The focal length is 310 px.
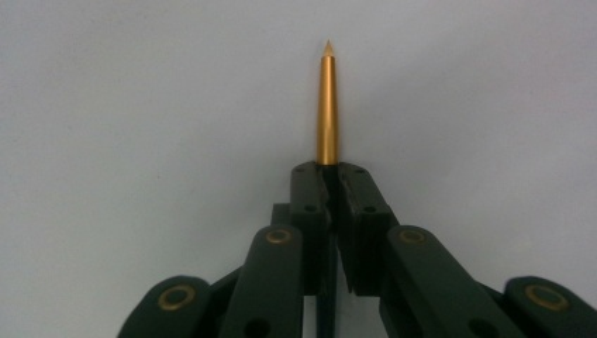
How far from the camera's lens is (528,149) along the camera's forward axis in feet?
0.355

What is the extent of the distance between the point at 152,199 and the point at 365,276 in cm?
7.6

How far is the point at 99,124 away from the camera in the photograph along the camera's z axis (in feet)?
0.334

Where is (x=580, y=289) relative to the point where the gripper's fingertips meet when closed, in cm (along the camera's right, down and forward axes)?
(9.9, 3.9, 0.3)

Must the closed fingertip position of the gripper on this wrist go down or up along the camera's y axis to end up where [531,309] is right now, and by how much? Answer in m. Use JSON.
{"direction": "down", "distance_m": 0.016}

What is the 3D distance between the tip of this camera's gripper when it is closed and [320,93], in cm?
3.5

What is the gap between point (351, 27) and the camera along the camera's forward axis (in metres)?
0.100

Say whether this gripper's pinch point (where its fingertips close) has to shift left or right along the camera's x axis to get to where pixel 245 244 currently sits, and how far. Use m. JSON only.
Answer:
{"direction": "left", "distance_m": 0.029}

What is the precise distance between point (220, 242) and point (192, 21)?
0.075m

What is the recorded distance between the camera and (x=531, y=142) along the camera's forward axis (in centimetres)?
10.8

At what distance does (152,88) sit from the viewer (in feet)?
0.330

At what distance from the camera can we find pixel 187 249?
0.109 meters

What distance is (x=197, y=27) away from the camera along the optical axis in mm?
98

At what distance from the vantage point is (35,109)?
0.329ft

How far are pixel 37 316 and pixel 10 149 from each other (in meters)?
0.061

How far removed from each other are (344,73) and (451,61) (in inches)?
1.44

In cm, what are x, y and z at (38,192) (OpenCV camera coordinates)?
(-8.9, 0.8, 10.4)

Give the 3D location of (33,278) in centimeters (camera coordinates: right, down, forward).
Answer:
(-9.5, 3.9, 10.9)

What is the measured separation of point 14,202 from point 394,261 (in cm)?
12.5

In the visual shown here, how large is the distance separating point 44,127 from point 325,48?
0.097 m

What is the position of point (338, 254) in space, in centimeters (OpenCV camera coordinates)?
(1.2, 2.6, 9.3)

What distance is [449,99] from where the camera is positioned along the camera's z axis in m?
0.105
